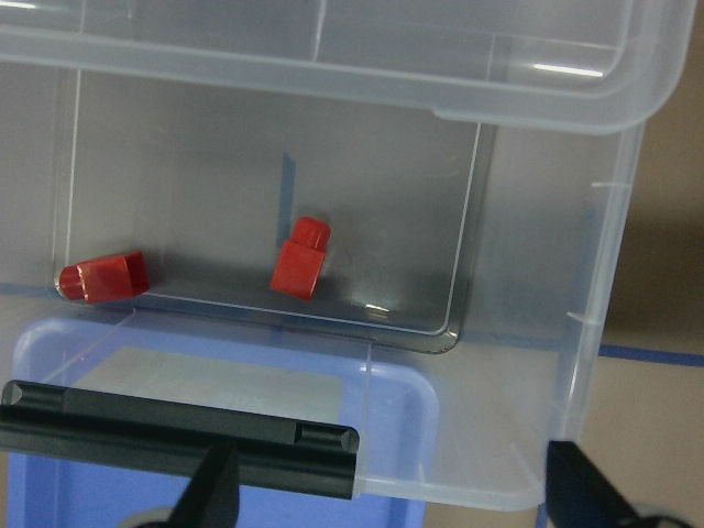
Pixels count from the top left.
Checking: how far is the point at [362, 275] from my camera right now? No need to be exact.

The estimated depth of the point at [362, 275] from the camera is 40 centimetres.

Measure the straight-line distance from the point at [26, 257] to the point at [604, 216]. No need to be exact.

As the crow flies, the point at [26, 257] to the point at [604, 216] is 41 centimetres.

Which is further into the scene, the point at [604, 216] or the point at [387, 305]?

Checking the point at [604, 216] against the point at [387, 305], the farther from the camera turns out to be the point at [387, 305].

